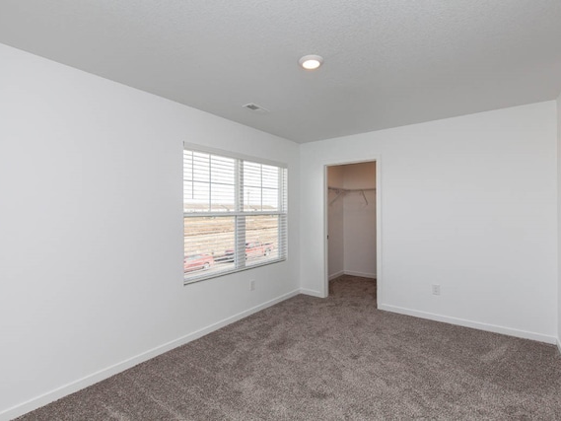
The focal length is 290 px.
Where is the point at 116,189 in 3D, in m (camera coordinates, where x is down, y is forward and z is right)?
(-0.18, 2.53, -1.39)

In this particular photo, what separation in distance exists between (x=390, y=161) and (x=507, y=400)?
2.73m

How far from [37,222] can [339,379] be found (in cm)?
253

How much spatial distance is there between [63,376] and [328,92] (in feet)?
10.2

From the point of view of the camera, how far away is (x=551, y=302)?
9.46 feet

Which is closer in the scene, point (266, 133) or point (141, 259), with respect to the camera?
point (141, 259)

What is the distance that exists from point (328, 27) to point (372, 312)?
11.0 feet

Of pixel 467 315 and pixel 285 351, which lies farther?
pixel 467 315

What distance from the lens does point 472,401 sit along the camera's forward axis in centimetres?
203

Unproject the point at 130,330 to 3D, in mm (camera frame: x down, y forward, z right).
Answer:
(1054, 2599, -1311)

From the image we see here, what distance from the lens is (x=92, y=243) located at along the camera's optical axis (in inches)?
93.4

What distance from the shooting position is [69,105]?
226 centimetres

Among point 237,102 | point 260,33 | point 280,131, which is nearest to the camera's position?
point 260,33

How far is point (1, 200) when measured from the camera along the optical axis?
1.96 m

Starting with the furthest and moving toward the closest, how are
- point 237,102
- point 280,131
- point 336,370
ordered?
1. point 280,131
2. point 237,102
3. point 336,370

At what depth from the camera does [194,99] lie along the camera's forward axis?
2.87 meters

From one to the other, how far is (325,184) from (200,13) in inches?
126

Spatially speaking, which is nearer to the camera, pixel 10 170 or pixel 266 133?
pixel 10 170

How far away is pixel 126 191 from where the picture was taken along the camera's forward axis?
260 centimetres

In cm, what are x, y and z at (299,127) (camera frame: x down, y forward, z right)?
(-107, 379, 25)

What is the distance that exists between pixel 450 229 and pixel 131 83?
12.0 feet

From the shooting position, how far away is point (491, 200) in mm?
3190

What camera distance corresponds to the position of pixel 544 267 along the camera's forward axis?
291 centimetres
